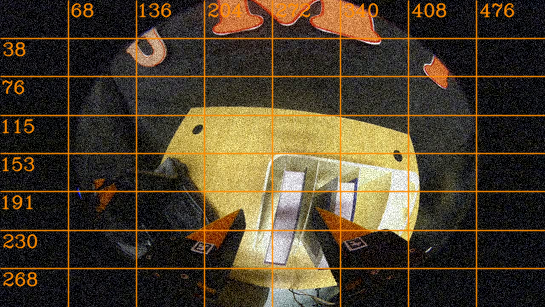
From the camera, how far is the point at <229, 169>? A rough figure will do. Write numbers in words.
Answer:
Forty-four centimetres.
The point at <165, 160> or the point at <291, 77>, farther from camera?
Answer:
The point at <165, 160>.
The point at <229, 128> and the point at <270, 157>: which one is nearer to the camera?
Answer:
The point at <270, 157>.
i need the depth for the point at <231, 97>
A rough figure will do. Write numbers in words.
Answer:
Forty-eight centimetres.
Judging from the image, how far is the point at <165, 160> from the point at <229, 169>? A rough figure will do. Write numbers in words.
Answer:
Twenty-nine centimetres.
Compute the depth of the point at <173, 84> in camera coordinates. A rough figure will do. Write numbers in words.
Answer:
Thirty-seven centimetres.
